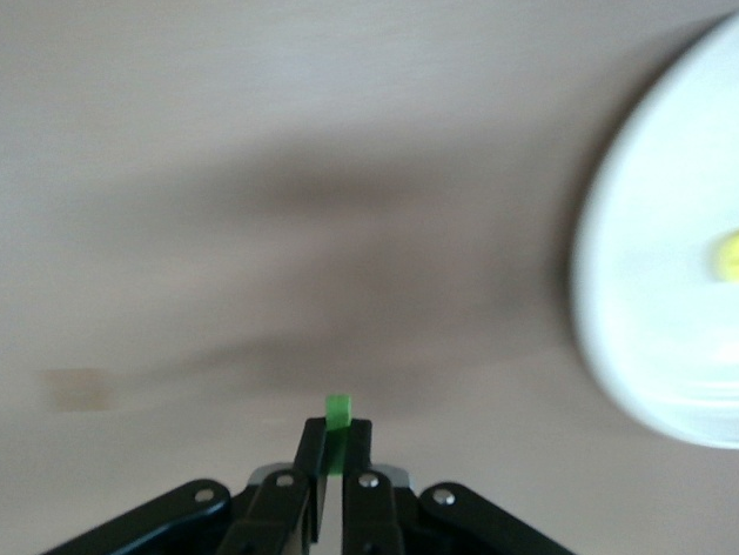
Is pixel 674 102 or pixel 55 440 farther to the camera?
pixel 55 440

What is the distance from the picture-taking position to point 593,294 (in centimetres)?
19.7

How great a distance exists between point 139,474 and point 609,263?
251mm

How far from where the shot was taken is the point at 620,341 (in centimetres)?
21.0

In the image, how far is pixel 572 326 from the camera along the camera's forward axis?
21.3cm

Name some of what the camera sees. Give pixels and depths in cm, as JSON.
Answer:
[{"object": "green bar", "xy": [337, 413], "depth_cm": 15.2}]

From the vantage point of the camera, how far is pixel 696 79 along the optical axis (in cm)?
17.5

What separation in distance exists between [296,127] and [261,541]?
147 mm

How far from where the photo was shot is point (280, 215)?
194mm

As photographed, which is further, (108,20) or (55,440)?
(55,440)

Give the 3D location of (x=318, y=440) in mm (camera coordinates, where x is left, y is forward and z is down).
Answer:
(16, 142, 51)

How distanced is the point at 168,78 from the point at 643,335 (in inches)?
9.20

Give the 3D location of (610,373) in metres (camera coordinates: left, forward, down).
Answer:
(-0.111, 0.207, 0.044)

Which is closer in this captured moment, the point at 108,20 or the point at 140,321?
the point at 108,20

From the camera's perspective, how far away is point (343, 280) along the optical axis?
20.4 centimetres

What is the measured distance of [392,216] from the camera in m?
0.20

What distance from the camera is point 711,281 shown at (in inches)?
8.09

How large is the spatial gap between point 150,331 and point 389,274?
112 millimetres
